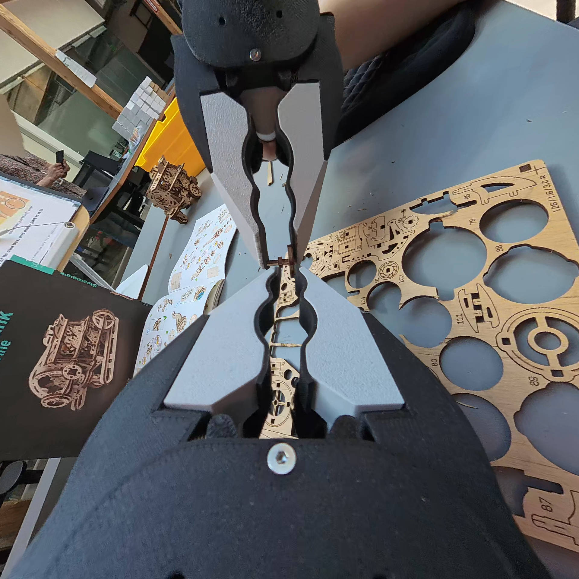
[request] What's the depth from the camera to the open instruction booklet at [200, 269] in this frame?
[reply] From where the picture was taken, the open instruction booklet at [200, 269] is about 33.3 centimeters away.
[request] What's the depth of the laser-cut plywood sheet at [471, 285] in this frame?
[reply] From where the picture was taken, the laser-cut plywood sheet at [471, 285] is about 12.7 centimeters away.
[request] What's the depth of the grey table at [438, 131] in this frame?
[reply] From where the picture was taken, the grey table at [438, 131] is about 19.0 centimeters away.
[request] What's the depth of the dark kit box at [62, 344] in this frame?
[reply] From where the picture was taken, the dark kit box at [62, 344] is about 28.3 centimeters away.
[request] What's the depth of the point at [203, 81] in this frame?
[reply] From where the picture was taken, the point at [203, 81] is about 13.5 centimeters away.
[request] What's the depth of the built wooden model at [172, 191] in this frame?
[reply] From where the picture was taken, the built wooden model at [172, 191] is about 44.7 centimeters away.
